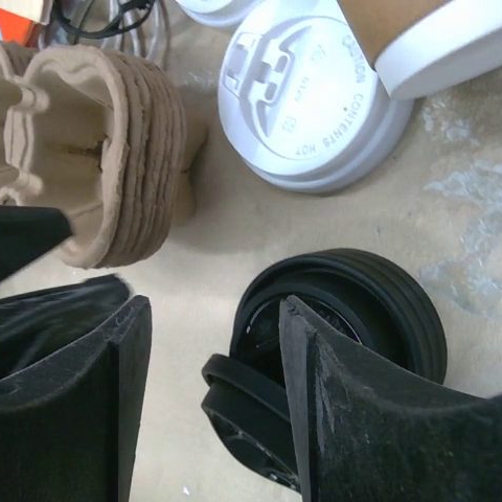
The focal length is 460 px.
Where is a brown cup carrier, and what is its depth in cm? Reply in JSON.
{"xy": [80, 140], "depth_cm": 26.5}
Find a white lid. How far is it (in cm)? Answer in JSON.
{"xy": [474, 33], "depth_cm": 11.7}
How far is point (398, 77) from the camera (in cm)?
13.8
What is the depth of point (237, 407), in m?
0.179
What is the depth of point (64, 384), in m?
0.077
